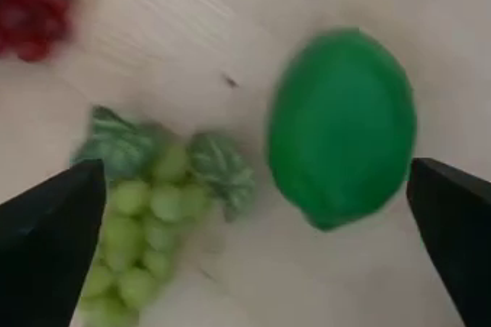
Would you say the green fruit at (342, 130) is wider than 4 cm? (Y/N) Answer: Y
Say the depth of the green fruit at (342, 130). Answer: Approximately 184 mm
